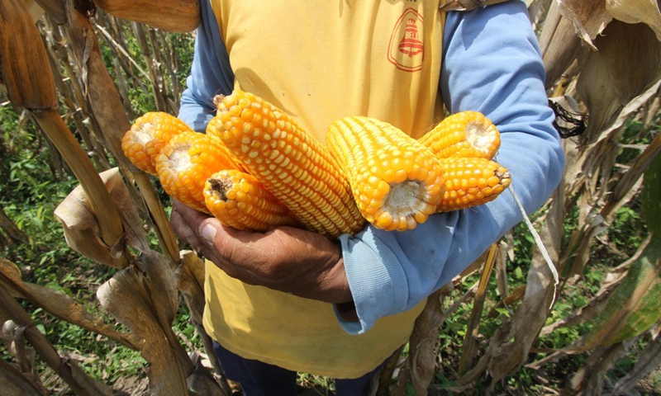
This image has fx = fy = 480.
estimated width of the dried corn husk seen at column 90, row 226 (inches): 4.0
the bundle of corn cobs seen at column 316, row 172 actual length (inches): 15.2
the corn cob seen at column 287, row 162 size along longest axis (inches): 7.4
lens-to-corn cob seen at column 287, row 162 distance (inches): 18.3
